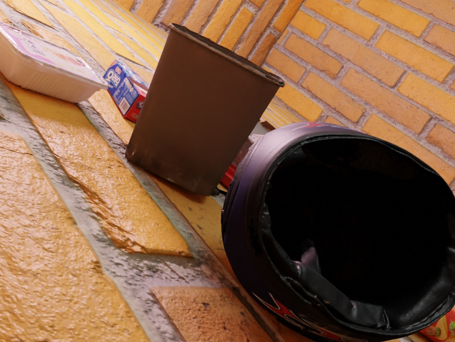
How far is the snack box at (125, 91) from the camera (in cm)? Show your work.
Endpoints: (103, 75), (142, 105)
Actual size ≈ 10.3 cm
Size in the image = √((142 - 103)² + (105 - 75)²) = 49 px
Focal length ≈ 500 px
Depth = focal length · actual size / size in the image = 500 · 10.3 / 49 = 105.1 cm
